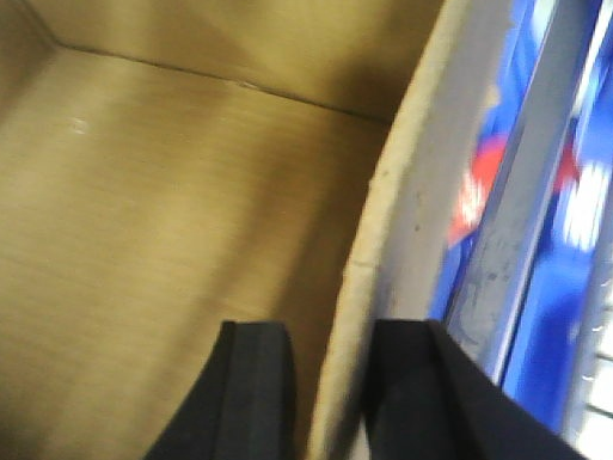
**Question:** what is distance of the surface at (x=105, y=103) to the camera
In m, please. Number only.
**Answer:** 0.380

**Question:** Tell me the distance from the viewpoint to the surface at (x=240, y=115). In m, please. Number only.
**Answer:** 0.361

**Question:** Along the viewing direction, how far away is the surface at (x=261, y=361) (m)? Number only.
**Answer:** 0.096

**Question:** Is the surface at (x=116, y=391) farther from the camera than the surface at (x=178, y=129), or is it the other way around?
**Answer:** surface at (x=178, y=129)

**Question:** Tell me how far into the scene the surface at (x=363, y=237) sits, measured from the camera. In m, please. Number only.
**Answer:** 0.096

